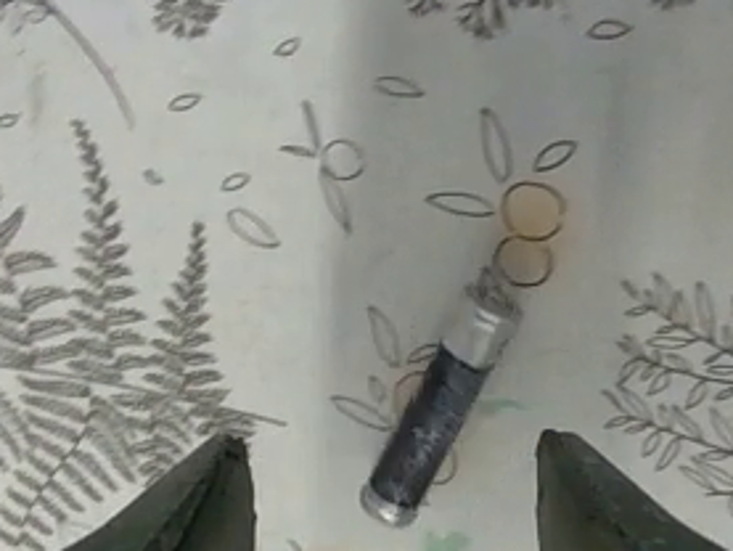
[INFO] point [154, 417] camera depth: 21.0 centimeters.
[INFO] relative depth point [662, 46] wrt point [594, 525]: 5.3 centimeters.
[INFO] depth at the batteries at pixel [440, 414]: 18.2 centimeters.
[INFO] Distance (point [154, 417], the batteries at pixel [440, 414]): 5.8 centimeters.
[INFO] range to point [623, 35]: 16.1 centimeters.
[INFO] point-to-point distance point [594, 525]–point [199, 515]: 3.8 centimeters.
